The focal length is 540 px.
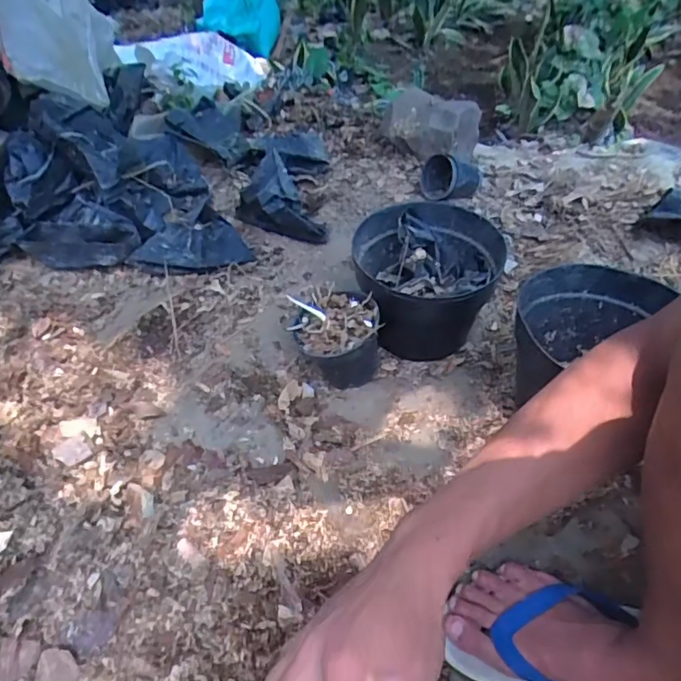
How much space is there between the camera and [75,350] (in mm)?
847

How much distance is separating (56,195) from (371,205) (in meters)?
0.65

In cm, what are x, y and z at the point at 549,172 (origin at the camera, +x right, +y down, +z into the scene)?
(48.6, -39.1, 125.4)

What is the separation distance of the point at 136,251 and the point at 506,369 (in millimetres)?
678

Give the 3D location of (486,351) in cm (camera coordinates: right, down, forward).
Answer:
(22.6, 1.7, 83.7)

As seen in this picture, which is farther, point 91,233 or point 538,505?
point 91,233

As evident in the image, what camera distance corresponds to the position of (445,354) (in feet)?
2.71

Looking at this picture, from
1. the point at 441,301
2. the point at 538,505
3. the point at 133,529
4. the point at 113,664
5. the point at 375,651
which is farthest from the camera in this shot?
the point at 441,301

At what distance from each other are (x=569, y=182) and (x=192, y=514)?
41.87 inches

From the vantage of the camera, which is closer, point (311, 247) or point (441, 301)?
point (441, 301)

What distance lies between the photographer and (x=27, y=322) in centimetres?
87.0

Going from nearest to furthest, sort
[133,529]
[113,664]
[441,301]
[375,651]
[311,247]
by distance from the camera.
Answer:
[375,651] → [113,664] → [133,529] → [441,301] → [311,247]

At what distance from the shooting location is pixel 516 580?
55.6 centimetres

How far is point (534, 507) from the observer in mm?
395

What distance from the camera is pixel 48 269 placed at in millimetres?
1016

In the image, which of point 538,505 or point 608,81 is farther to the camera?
point 608,81

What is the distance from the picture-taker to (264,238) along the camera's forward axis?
3.522 ft

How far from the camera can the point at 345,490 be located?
0.67m

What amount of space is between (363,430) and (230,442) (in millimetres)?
176

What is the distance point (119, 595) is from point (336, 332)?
392 millimetres

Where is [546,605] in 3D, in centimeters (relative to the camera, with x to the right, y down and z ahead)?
(19.9, 25.6, 52.8)

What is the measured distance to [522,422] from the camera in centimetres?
41.7

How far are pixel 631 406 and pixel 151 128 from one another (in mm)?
1209
